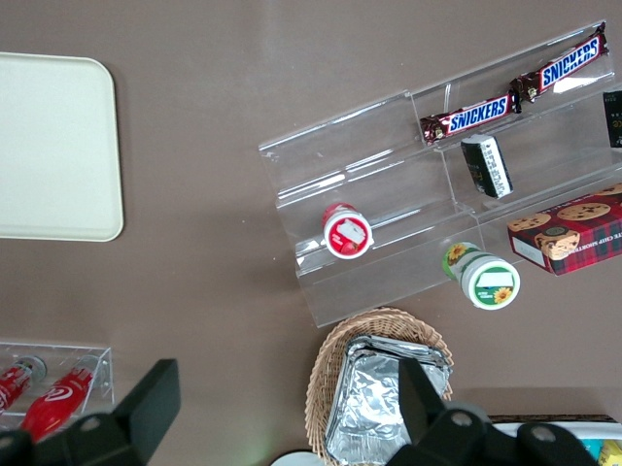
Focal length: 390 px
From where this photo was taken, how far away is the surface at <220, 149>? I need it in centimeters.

55.1 cm

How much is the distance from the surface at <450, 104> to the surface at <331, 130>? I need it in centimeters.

17.0 cm

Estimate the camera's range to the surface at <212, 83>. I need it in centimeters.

52.9 cm

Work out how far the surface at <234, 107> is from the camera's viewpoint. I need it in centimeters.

53.7 cm

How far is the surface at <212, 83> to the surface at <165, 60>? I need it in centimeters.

6.6 cm

